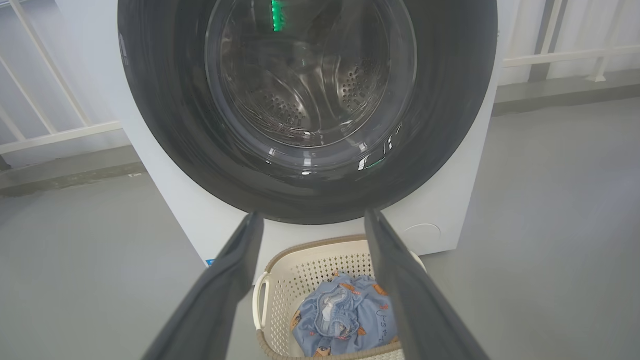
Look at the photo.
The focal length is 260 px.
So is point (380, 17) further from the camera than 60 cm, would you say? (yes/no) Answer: no
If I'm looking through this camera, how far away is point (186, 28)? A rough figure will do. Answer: 30 cm from the camera.
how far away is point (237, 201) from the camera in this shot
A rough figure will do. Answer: That's 43 cm.
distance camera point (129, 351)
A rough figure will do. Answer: Around 53 cm.
